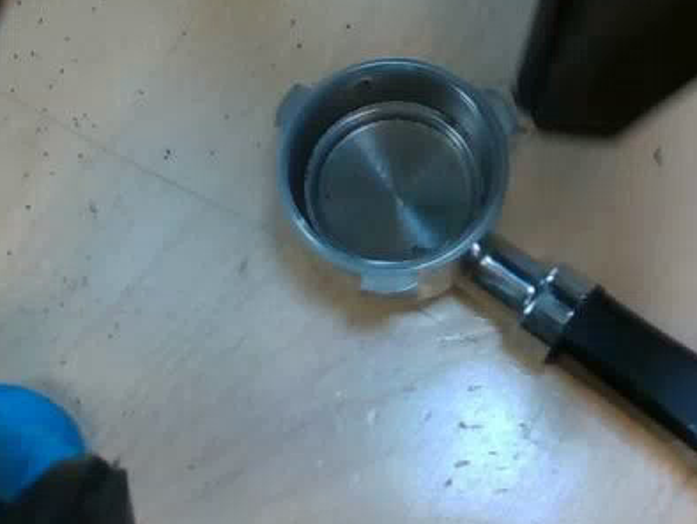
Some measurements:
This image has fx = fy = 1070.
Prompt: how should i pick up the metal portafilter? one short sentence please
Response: grab it by the black handle and keep it level.

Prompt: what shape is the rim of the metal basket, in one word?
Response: round

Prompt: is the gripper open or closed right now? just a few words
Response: looks open

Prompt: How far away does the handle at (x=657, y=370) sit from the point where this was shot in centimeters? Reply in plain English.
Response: It's about 27.3 cm away.

